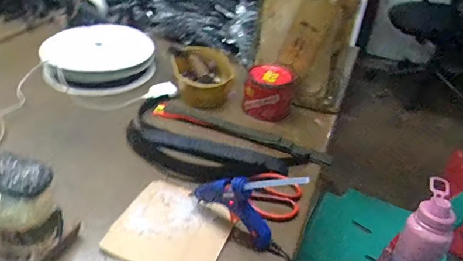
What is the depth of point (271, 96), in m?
0.817
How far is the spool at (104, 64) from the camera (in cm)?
95.5
